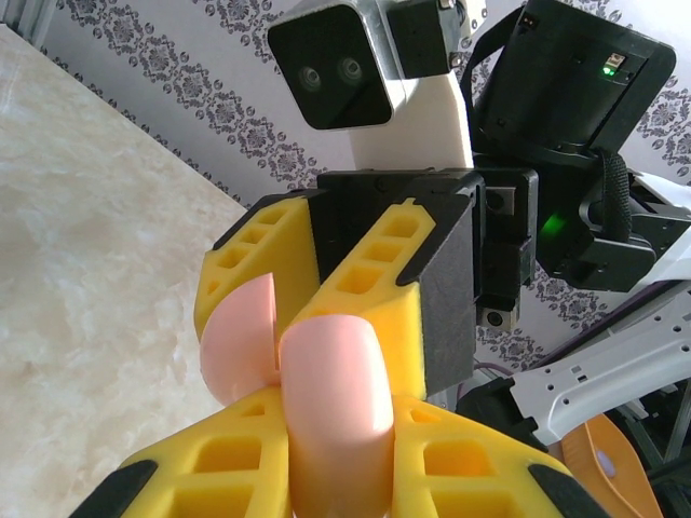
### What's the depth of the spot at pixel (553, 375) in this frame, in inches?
16.7 in

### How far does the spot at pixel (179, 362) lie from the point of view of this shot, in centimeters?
38.8 cm

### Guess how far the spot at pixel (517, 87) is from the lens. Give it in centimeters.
18.3 cm

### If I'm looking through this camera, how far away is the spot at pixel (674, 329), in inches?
15.1 in

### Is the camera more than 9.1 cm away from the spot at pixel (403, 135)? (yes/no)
yes

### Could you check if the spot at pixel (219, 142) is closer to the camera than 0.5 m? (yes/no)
no

